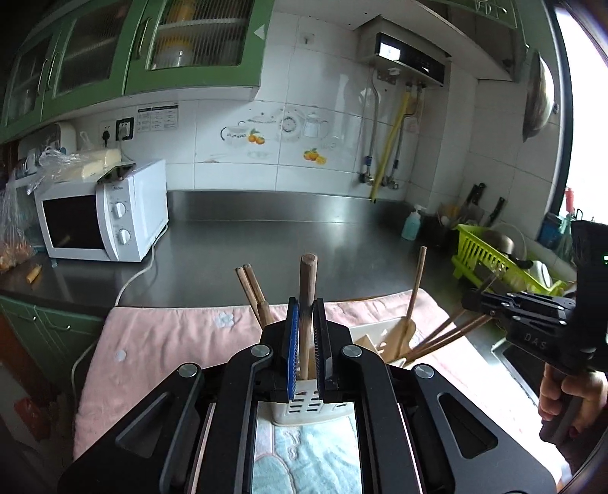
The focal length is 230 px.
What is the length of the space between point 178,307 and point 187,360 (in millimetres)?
147

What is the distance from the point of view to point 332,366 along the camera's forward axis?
0.07m

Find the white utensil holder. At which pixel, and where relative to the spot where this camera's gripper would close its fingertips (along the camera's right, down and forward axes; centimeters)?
(310, 409), offset (0.5, 16.7, 10.9)

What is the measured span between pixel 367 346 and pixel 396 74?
3.155 ft

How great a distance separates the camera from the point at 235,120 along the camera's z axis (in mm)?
751

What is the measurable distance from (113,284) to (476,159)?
1.47 m

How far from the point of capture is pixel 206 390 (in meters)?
0.06

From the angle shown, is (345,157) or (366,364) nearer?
(366,364)

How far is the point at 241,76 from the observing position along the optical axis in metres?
0.43

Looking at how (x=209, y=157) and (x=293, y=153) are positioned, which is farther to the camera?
(x=293, y=153)

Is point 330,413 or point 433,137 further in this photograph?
point 433,137

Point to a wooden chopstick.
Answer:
(307, 292)

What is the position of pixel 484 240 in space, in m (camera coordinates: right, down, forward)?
(0.634, -0.020, 0.658)

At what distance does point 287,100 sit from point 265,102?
0.09m

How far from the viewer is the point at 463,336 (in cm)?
44.3

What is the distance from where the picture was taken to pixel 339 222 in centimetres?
104.1

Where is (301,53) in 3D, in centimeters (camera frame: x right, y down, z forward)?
(-1.7, -73.7, 67.4)

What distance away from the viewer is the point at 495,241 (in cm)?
61.8

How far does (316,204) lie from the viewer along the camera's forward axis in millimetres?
981
